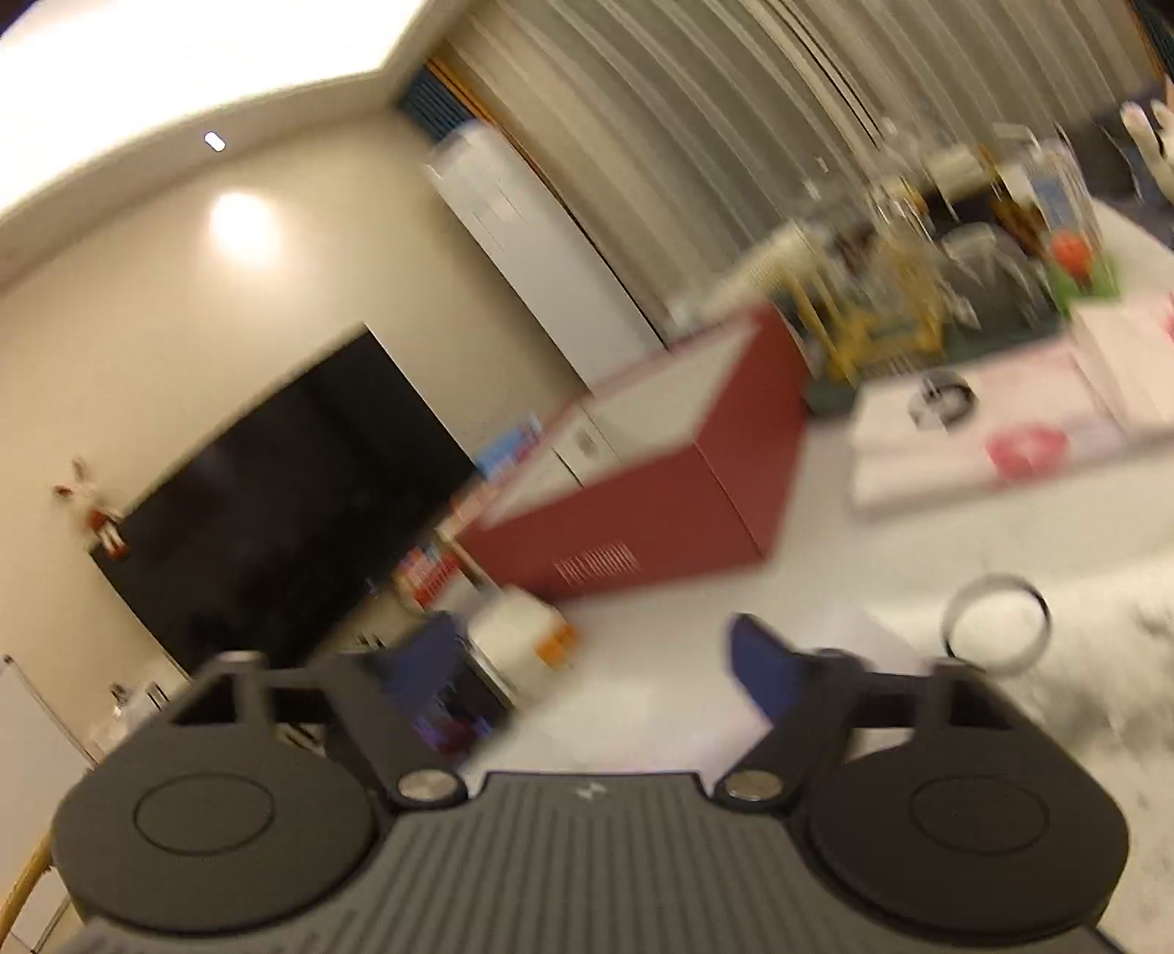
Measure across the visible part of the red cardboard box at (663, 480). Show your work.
Actual size ≈ 32.2 cm
Opposite edges: (484, 569), (804, 411)
Size in the image = √((804 - 484)² + (569 - 411)²) = 357 px
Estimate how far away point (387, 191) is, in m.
2.001
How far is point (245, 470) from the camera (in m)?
1.412
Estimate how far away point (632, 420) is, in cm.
63.1
